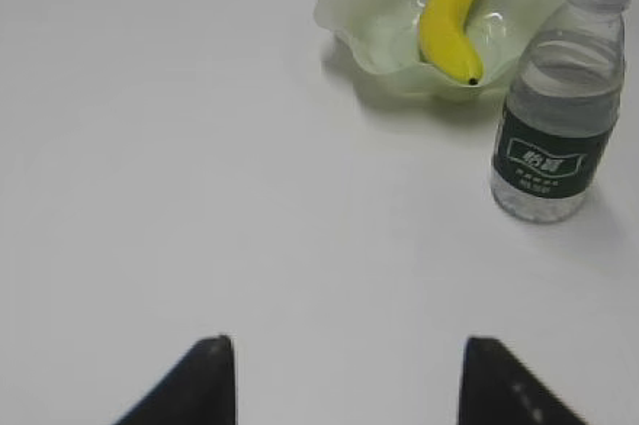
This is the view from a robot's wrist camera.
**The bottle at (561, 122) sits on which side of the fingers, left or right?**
Right

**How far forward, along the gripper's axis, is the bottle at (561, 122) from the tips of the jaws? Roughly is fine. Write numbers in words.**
Two hundred ninety-one millimetres

